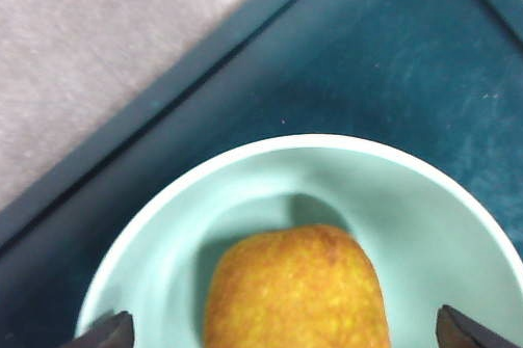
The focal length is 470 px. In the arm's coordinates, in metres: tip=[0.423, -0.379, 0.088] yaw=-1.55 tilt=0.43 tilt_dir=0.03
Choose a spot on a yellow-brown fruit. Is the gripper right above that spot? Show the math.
Yellow-brown fruit: pixel (296, 338)
Where the gripper would land: (291, 317)
Gap right in the picture ≈ 0.001 m
Gap up in the picture ≈ -0.005 m
Picture right, in the arm's axes = (cos(yaw), sin(yaw)) = (cos(-1.55), sin(-1.55)) = (0.021, -1.000)
Picture up, in the arm's axes = (-sin(yaw), cos(yaw)) = (1.000, 0.021)
Move = gap right × picture right + gap up × picture up = 0.001 × (0.021, -1.000) + (-0.005) × (1.000, 0.021) = (-0.005, -0.001) m
Goal = tip + move = (0.423, -0.379) + (-0.005, -0.001) = (0.418, -0.380) m
Length of the move = √((-0.005)² + (-0.001)²) = 0.005 m
Lined up (within 0.02 m)? 0.005 < 0.02, so yes
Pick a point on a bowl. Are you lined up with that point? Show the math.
Bowl: pixel (437, 229)
Where the gripper would land: (291, 317)
Gap right in the picture ≈ 0.046 m
Gap up in the picture ≈ 0.025 m
Picture right, in the arm's axes = (cos(yaw), sin(yaw)) = (cos(-1.55), sin(-1.55)) = (0.021, -1.000)
Picture up, in the arm's axes = (-sin(yaw), cos(yaw)) = (1.000, 0.021)
Move = gap right × picture right + gap up × picture up = 0.046 × (0.021, -1.000) + 0.025 × (1.000, 0.021) = (0.026, -0.045) m
Goal = tip + move = (0.423, -0.379) + (0.026, -0.045) = (0.449, -0.424) m
Length of the move = √(0.026² + (-0.045)²) = 0.052 m
Lined up (within 0.02 m)? 0.052 ≥ 0.02, so no
